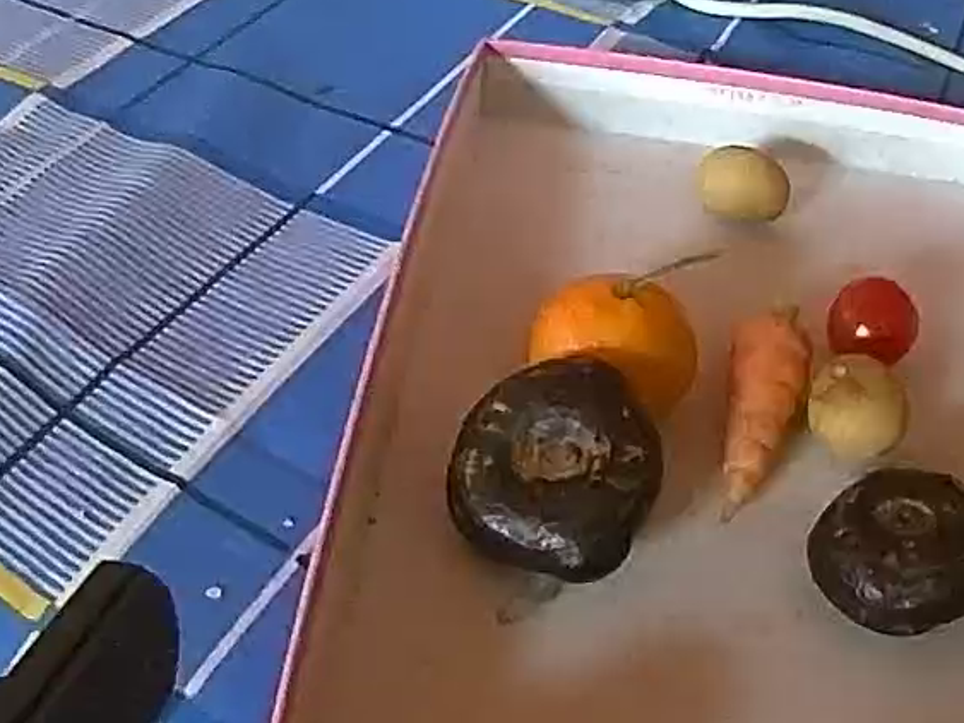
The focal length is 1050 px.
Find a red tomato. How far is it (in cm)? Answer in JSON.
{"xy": [874, 317], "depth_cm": 27.7}
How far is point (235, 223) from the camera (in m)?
0.31
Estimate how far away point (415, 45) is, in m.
0.40
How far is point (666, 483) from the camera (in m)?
0.25
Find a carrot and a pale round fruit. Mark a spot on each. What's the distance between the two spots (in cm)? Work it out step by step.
Carrot: pixel (762, 403), depth ~ 25.5 cm
Pale round fruit: pixel (856, 406), depth ~ 24.9 cm
Gap across the image ~ 2.2 cm
Depth gap = 25.5 - 24.9 = 0.6 cm
Total distance = sqrt(gap across the image**2 + depth gap**2) = sqrt(2.2**2 + 0.6**2) = 2.3 cm
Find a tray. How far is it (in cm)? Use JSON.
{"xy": [348, 489], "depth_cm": 21.3}
